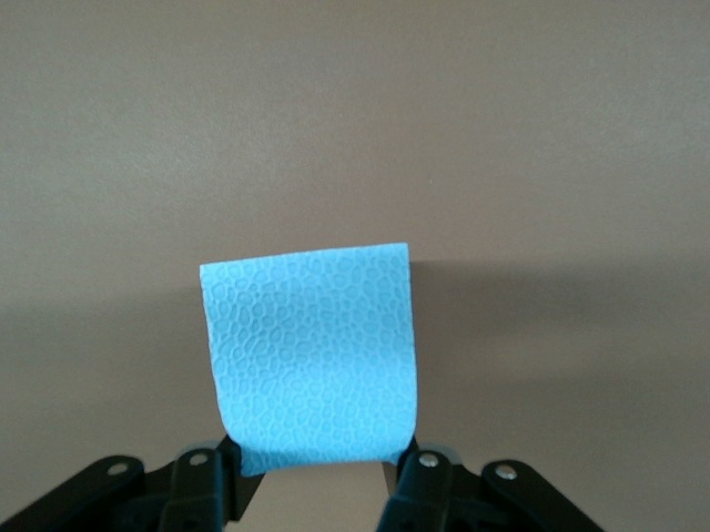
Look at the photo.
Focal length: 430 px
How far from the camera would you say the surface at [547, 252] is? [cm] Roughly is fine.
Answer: About 21 cm from the camera.
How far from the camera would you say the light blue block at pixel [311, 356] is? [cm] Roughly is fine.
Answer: About 12 cm from the camera.
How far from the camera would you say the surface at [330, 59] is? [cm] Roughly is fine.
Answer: About 20 cm from the camera.
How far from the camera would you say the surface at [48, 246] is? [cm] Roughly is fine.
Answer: About 22 cm from the camera.
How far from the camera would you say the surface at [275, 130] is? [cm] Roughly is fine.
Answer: About 21 cm from the camera.
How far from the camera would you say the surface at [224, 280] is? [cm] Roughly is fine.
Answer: About 12 cm from the camera.
